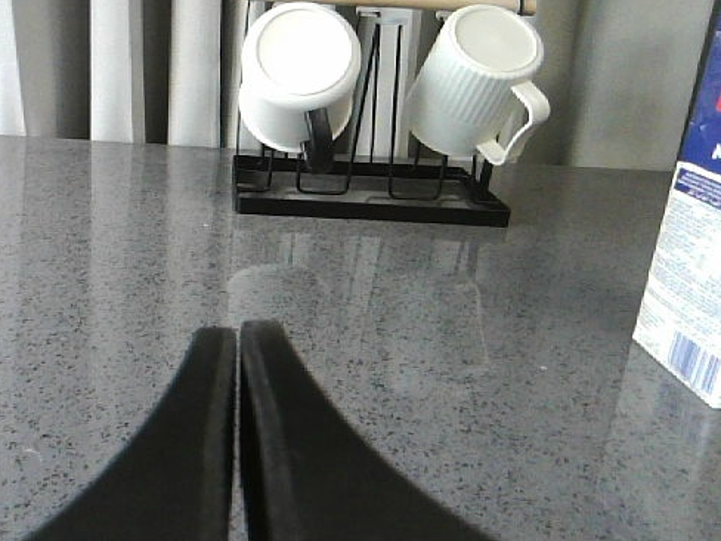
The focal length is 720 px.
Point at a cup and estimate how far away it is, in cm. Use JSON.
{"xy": [483, 59], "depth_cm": 52.5}
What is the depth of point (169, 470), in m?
0.073
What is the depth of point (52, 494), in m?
0.271
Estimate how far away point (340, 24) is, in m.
0.524
